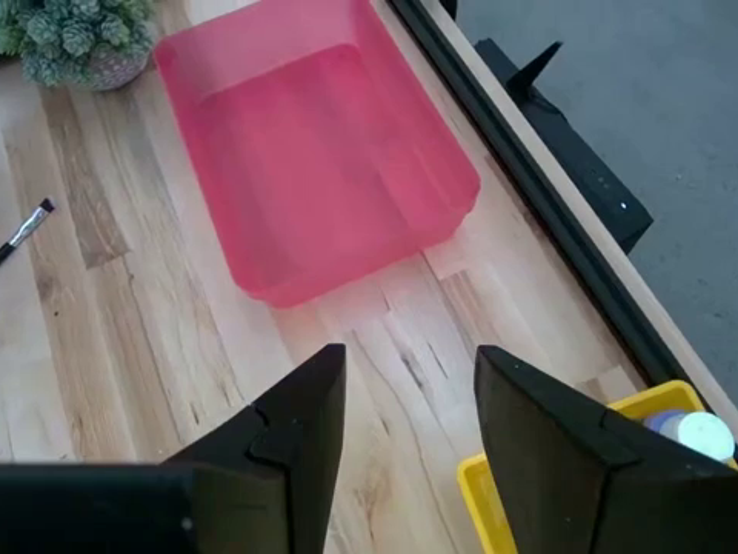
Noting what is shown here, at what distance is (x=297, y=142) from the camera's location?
459 mm

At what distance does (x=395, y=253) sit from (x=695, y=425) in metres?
0.219

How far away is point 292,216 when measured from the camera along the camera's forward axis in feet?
1.417

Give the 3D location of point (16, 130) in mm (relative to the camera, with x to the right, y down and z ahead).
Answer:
(-348, -145, 489)

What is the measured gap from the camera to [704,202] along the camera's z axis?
51.92 inches

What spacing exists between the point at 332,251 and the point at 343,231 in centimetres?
2.0

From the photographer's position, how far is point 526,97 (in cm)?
88.9

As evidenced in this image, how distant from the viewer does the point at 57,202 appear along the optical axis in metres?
0.455

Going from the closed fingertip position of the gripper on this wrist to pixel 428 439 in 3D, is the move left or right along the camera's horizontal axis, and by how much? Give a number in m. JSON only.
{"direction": "right", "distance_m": 0.033}

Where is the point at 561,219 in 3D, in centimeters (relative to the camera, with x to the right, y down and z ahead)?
(15.2, -4.5, 39.6)

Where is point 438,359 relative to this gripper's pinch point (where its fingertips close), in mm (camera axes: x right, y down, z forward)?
(43, 43, 271)

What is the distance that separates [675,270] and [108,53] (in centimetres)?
130.0

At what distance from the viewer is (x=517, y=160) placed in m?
0.416

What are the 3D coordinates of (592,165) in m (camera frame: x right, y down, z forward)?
(0.371, -0.185, 0.832)

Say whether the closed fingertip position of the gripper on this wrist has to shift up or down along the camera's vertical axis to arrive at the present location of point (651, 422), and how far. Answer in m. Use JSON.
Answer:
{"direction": "down", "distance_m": 0.065}

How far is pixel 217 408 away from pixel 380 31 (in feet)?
1.087

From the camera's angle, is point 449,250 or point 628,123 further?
point 628,123

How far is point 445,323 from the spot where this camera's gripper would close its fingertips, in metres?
0.285

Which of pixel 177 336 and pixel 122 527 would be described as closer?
pixel 122 527

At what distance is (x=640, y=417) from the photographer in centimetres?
30.8

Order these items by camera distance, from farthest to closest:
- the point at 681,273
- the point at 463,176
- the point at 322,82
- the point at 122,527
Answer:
the point at 681,273
the point at 322,82
the point at 463,176
the point at 122,527

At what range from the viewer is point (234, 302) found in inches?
16.03

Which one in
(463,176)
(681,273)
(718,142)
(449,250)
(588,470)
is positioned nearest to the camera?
(588,470)

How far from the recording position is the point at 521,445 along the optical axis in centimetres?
8.2

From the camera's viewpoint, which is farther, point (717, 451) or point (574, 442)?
point (717, 451)

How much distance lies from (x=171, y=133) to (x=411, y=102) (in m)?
0.230
